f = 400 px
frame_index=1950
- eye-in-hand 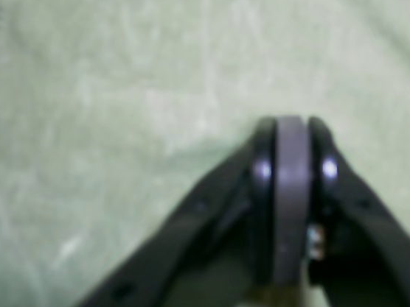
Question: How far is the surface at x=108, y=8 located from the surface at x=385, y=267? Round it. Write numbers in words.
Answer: Ten centimetres

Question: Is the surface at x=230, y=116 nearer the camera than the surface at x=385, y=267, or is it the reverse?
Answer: The surface at x=385, y=267

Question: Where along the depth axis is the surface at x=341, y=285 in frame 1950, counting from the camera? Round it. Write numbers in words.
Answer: Nine centimetres

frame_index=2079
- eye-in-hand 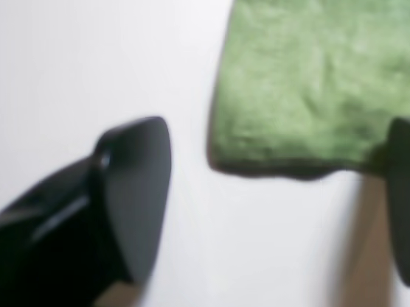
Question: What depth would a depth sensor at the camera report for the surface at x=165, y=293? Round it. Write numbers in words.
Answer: Twelve centimetres

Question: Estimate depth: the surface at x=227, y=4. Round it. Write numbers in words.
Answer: Twelve centimetres

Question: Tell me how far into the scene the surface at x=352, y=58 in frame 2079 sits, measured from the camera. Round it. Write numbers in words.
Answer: Twelve centimetres

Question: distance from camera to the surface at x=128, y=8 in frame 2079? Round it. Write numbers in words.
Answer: Thirteen centimetres

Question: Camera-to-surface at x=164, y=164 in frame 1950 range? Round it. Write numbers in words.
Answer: Twelve centimetres

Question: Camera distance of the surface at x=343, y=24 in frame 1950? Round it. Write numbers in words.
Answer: Thirteen centimetres

